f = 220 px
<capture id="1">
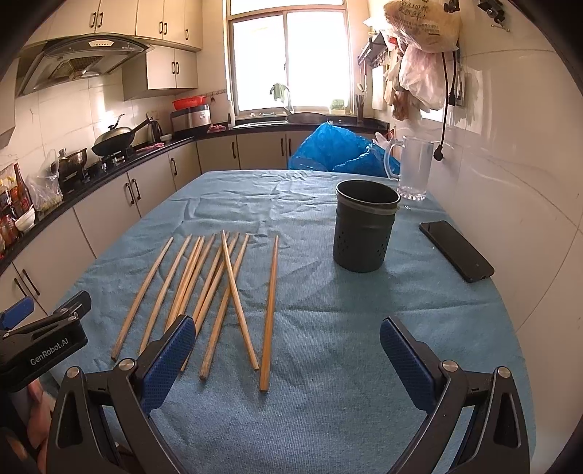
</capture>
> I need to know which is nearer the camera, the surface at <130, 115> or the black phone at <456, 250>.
black phone at <456, 250>
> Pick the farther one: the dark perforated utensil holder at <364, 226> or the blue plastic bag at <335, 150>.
blue plastic bag
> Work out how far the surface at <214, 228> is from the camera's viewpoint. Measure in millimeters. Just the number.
390
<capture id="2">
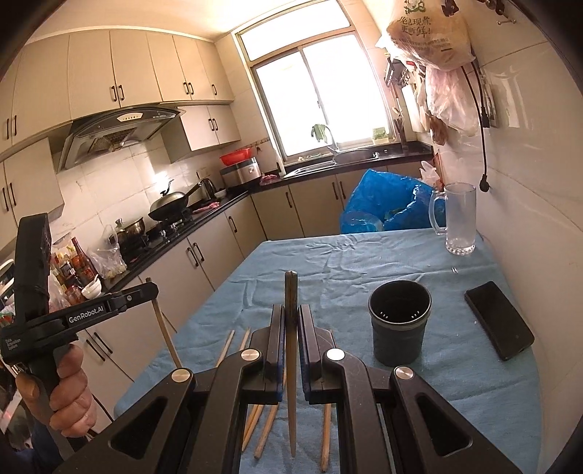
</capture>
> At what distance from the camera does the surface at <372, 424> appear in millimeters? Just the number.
45
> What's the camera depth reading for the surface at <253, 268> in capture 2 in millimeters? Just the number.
657
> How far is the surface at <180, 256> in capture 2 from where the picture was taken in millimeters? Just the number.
1170
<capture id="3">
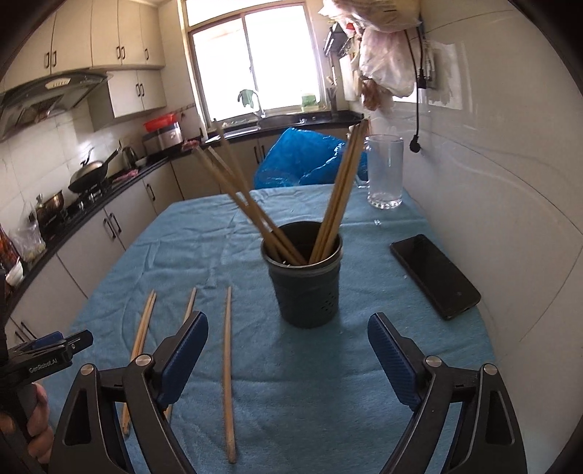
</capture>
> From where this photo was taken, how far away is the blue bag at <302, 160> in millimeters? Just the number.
802
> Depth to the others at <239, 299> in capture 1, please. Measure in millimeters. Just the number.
247
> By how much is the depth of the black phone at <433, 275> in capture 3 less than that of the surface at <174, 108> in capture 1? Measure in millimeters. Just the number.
1463
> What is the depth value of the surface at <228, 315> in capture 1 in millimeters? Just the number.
234
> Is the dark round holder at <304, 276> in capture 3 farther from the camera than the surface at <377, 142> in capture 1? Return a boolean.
False
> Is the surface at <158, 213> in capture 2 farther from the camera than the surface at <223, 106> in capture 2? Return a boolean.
False
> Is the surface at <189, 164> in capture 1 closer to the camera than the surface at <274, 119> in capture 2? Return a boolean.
True
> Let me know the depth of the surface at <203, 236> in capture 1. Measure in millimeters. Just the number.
365
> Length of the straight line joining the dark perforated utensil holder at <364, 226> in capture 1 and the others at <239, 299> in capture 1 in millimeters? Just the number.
165
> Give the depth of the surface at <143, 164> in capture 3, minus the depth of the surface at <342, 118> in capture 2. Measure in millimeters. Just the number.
-339
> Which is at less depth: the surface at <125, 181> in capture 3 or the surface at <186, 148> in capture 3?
surface at <125, 181> in capture 3
